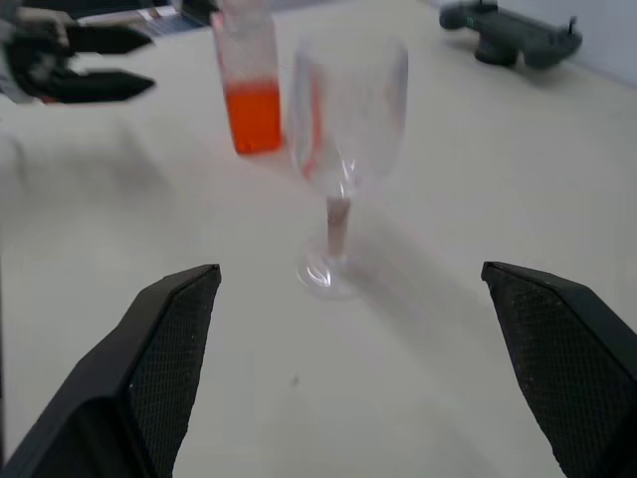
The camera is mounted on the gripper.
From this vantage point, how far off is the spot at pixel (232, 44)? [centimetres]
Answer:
Somewhere near 36.8 centimetres.
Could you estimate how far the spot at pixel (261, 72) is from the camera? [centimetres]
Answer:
Close to 39.4 centimetres.
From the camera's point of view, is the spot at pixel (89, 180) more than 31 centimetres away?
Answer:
Yes.
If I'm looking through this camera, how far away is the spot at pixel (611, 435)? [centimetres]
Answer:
That's 6.0 centimetres.
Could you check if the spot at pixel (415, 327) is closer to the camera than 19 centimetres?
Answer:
No.
